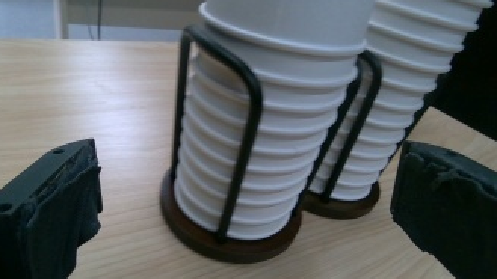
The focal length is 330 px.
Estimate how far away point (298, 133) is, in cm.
16.3
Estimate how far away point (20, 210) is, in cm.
6.2
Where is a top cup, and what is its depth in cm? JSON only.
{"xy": [296, 9], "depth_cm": 13.3}
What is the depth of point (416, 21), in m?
0.188
